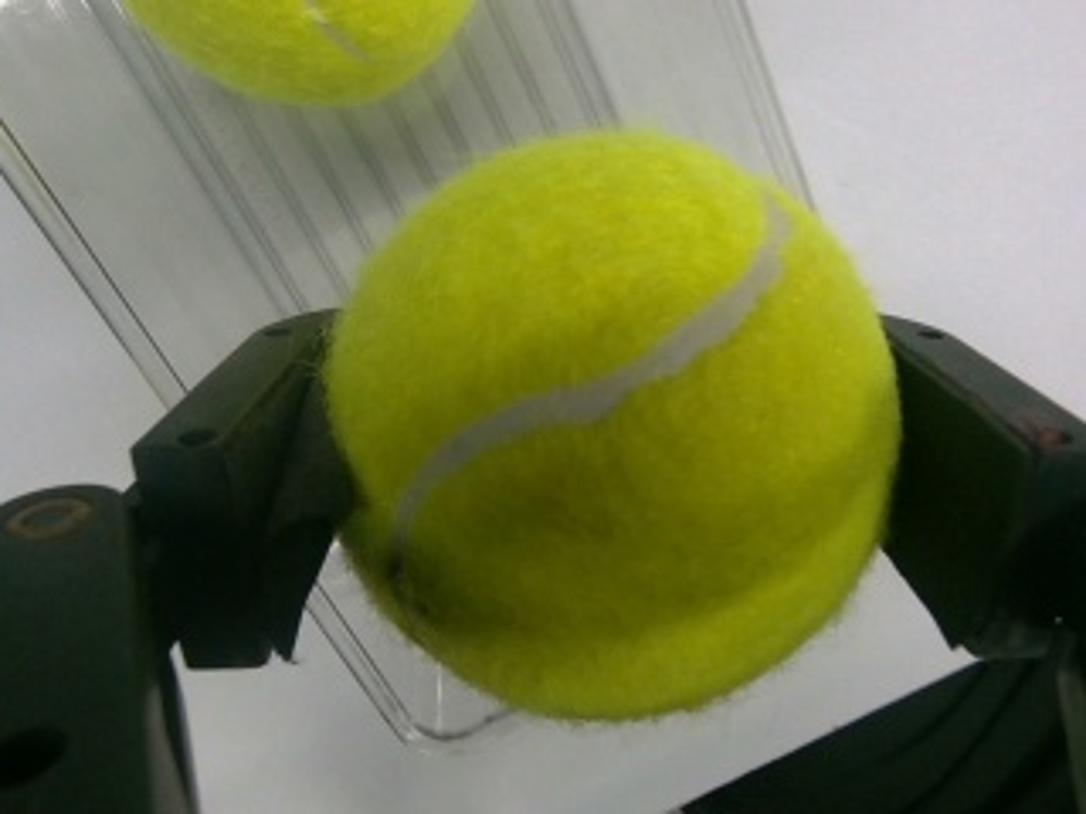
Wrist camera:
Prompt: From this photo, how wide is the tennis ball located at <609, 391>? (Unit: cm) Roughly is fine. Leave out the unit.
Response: 6

